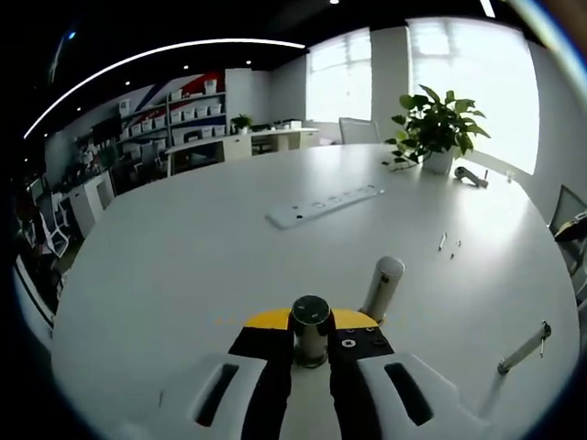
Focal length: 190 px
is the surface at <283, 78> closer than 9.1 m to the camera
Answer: Yes
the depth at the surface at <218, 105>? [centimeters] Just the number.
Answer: 380.5
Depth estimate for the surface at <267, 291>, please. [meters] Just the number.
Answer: 0.180
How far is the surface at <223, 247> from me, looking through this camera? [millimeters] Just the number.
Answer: 238
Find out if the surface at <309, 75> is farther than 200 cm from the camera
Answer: Yes
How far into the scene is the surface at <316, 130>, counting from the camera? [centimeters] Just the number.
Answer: 292.9
